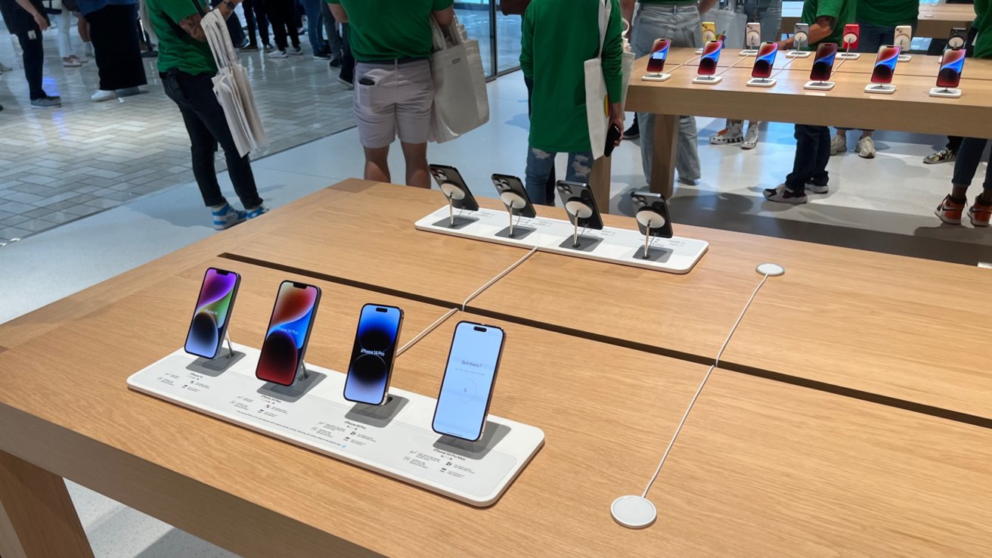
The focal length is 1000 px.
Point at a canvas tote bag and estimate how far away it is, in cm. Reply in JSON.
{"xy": [233, 88], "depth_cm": 441.9}
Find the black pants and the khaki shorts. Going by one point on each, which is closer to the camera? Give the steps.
Black pants: at (209, 137), depth ≈ 471.5 cm
Khaki shorts: at (393, 102), depth ≈ 415.7 cm
Depths: 415.7 < 471.5
Closer: khaki shorts
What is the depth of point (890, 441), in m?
2.201
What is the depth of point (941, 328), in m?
2.474
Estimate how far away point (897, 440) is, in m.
2.201
